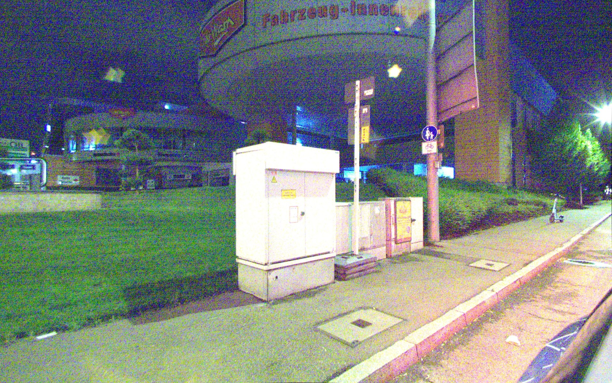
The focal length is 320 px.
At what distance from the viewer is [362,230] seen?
5.83 m

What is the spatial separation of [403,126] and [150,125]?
128 feet

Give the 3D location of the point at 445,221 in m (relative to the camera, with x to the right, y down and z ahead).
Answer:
(4.09, 0.93, 9.00)

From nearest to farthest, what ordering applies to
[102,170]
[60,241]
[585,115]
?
[60,241] < [585,115] < [102,170]

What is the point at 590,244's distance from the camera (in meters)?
8.58

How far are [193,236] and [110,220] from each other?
1.62 metres

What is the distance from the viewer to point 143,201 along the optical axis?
33.4ft

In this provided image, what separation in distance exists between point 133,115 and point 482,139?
4600 centimetres

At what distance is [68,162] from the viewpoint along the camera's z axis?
177 feet

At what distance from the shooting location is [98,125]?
1890 inches

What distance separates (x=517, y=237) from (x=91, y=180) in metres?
64.1

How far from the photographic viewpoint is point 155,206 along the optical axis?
8.33m

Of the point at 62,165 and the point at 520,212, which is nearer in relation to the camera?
the point at 520,212

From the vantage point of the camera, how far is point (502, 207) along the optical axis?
15.5 meters

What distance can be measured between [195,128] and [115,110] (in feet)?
38.3

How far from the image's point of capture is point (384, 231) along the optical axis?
6.30 m

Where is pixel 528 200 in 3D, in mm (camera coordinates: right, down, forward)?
(14076, 778, 19630)

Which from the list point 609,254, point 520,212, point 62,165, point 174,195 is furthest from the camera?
point 62,165

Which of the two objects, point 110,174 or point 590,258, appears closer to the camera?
point 590,258

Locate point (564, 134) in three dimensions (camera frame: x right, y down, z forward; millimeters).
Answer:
(23732, -4623, 28591)

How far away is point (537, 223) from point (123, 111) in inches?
2029

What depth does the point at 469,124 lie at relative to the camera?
25.5 m

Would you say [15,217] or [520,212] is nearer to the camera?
[15,217]
